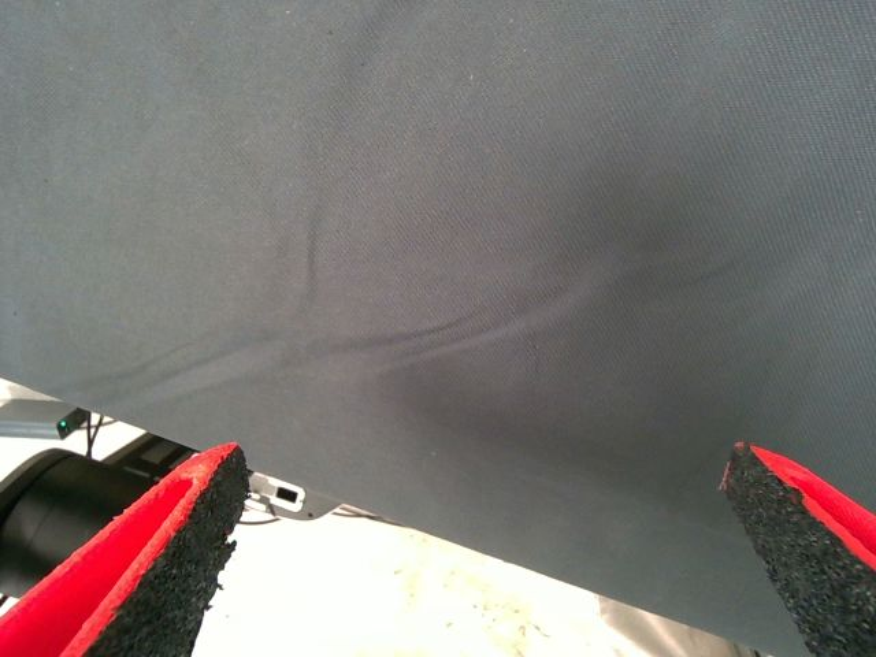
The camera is 15 centimetres above the work surface.
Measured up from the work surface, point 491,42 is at 0 centimetres.
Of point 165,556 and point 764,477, point 764,477 is lower.
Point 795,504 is 9 centimetres above the work surface.
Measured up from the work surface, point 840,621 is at 10 centimetres.
